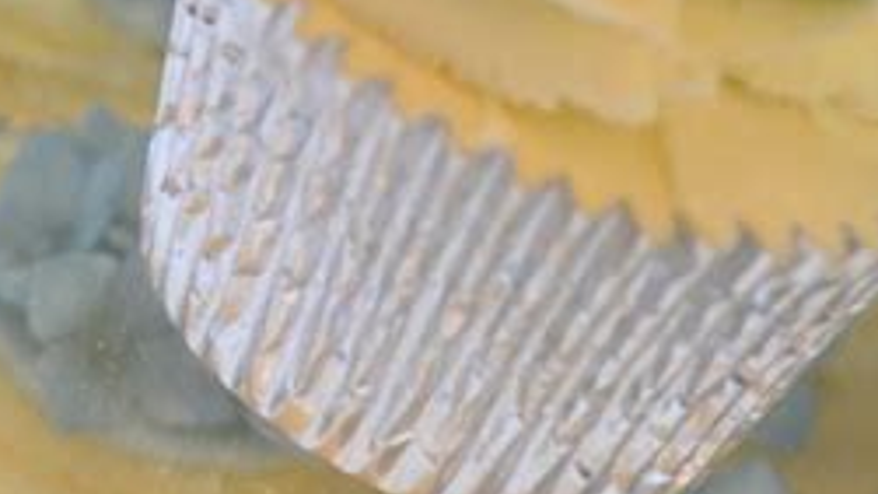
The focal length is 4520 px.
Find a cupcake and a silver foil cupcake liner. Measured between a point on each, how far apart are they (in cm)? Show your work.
Cupcake: pixel (585, 22), depth: about 36.6 cm
Silver foil cupcake liner: pixel (452, 285), depth: about 40.1 cm
Offset in the image plane: about 2.1 cm
Depth offset = 40.1 - 36.6 = 3.5 cm
Distance = sqrt(offset in the image plane^2 + depth offset^2) = sqrt(2.1^2 + 3.5^2) = 4.1 cm
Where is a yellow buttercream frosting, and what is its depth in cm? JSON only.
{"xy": [589, 8], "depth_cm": 36.2}
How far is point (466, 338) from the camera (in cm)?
40.9
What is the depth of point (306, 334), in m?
0.422
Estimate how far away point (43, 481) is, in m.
0.456
